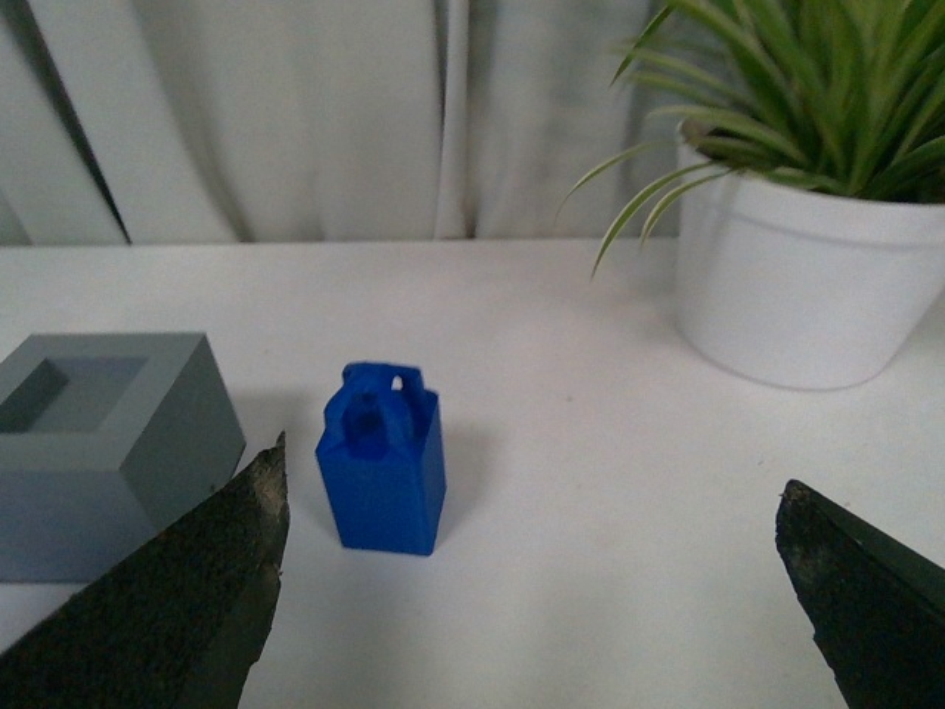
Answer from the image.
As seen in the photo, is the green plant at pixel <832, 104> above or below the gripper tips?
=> above
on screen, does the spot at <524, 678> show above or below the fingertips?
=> below
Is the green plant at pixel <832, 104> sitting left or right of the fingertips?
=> right
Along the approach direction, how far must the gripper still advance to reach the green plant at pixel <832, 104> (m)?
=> roughly 0.262 meters
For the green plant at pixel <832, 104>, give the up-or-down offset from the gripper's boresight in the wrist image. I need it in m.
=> 0.033 meters up
